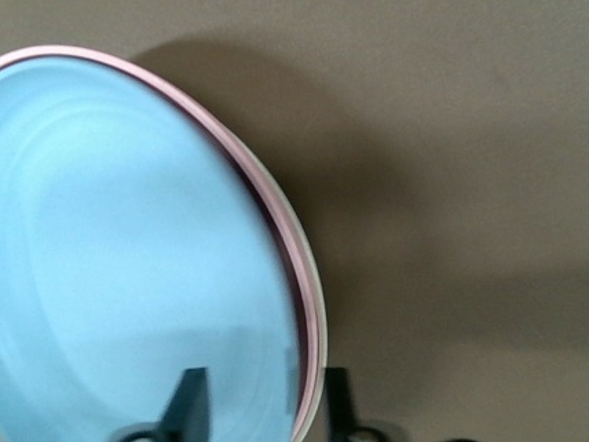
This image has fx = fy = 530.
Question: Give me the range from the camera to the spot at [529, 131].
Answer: I'd say 17.3 cm.

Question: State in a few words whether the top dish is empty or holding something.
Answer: Empty

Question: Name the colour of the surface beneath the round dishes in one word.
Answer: Brown

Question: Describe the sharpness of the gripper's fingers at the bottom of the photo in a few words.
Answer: Blurry and out of focus

